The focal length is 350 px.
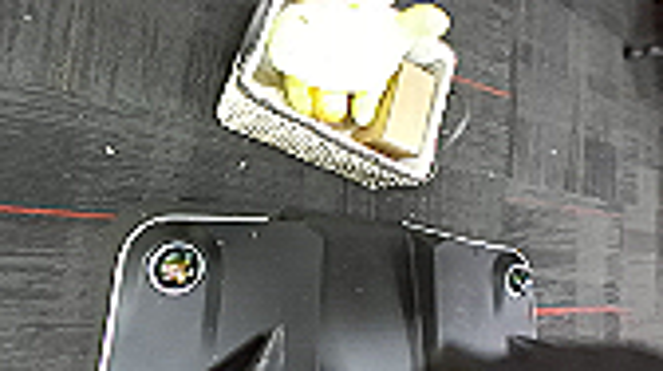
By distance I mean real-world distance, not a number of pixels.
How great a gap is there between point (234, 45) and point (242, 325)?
0.533 metres

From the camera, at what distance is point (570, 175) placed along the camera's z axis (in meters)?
1.178

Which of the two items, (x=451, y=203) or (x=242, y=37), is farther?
(x=451, y=203)

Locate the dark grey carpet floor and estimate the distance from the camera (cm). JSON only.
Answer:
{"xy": [88, 120], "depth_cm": 57.6}

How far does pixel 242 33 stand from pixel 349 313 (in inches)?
22.04

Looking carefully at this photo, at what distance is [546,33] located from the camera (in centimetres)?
114.9

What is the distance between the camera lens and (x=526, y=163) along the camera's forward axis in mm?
1077

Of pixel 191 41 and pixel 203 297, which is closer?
pixel 203 297

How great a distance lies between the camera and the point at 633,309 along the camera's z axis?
4.335ft

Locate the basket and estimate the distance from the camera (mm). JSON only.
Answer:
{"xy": [325, 148], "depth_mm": 635}

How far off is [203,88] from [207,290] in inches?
16.55

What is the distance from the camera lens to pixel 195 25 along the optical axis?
656 mm

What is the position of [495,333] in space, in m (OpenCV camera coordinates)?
(0.273, 0.224, 0.571)

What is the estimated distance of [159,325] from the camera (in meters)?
0.360

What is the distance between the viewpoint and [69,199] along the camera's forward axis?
56.0cm

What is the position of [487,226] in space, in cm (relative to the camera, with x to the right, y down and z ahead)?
(45.0, 8.9, 98.9)

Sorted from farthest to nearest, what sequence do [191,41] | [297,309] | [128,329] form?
[191,41], [297,309], [128,329]

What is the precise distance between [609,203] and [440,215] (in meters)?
0.822

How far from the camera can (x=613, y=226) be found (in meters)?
1.287
